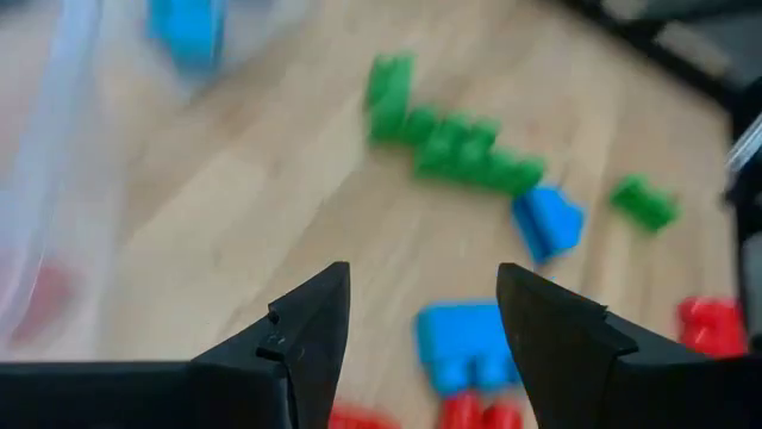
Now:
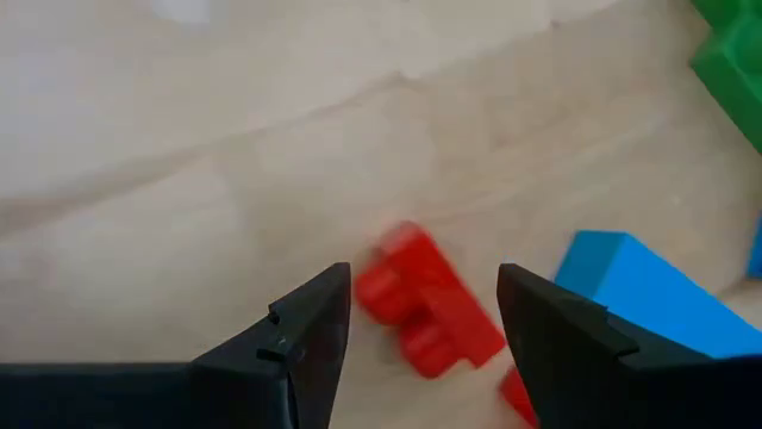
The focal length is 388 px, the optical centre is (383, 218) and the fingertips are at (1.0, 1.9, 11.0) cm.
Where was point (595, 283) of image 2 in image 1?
[442, 347]
